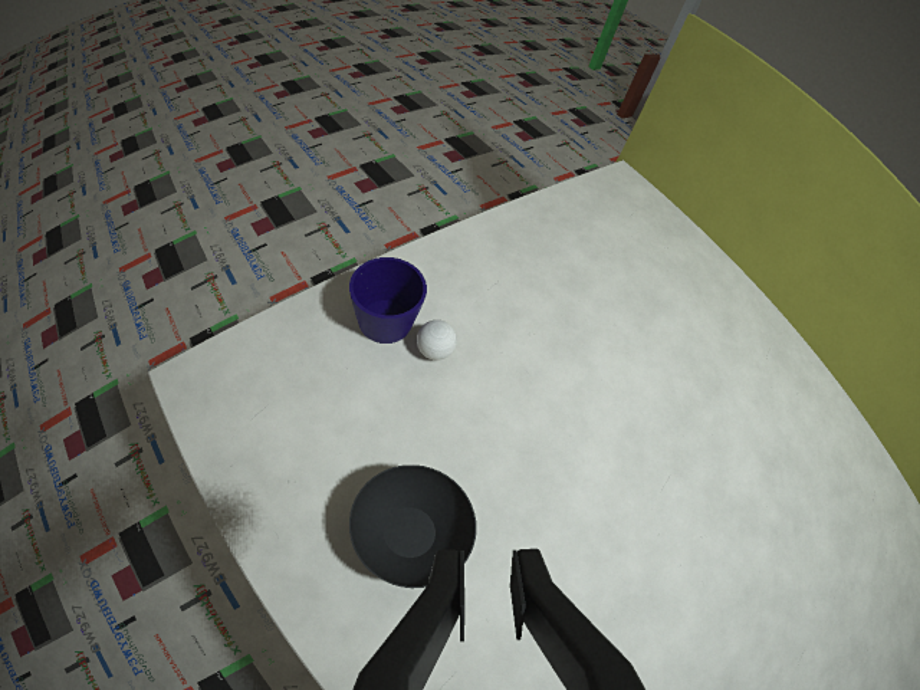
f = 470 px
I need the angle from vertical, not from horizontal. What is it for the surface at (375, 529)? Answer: approximately 49°
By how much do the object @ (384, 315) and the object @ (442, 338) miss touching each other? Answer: approximately 0.4 inches
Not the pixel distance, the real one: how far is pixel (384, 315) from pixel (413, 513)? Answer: approximately 7.5 inches
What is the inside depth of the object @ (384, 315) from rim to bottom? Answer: approximately 2.4 inches
